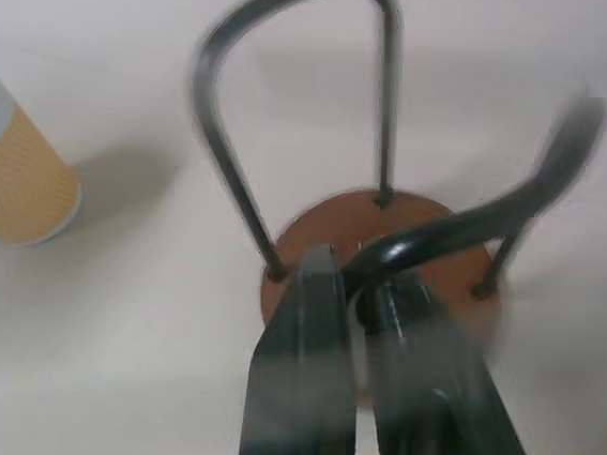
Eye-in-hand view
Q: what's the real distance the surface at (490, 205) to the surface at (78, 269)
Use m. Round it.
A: Just about 0.23 metres.
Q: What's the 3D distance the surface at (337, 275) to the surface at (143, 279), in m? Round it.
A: About 0.18 metres apart.
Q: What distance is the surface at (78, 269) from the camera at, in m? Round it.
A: That's 0.24 metres.
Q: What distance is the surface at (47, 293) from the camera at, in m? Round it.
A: Looks like 0.23 metres.
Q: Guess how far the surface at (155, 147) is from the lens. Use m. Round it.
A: The depth is 0.27 metres.
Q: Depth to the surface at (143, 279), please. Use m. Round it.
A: Depth: 0.23 metres.
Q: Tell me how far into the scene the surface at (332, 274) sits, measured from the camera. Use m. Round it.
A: 0.07 metres from the camera.
